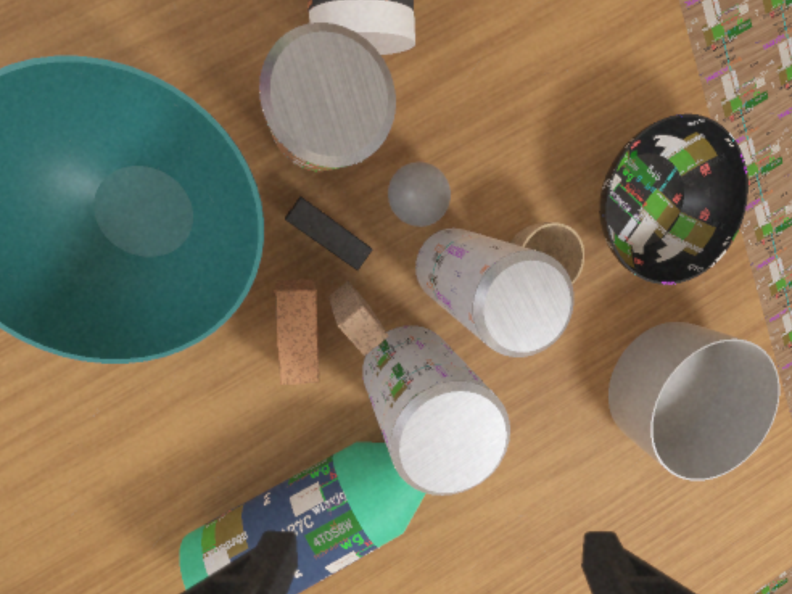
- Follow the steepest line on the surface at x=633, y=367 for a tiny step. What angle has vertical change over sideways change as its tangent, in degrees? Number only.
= 87
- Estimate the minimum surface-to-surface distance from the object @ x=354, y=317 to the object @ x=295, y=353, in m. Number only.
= 0.009
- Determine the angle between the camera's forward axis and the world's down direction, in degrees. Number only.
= 16
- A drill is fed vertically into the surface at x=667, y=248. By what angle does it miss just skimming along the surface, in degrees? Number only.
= 40
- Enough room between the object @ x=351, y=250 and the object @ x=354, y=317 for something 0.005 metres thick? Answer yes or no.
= yes
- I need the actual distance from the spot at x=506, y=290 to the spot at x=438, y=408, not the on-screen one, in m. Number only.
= 0.069
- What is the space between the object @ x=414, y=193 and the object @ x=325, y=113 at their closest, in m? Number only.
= 0.027
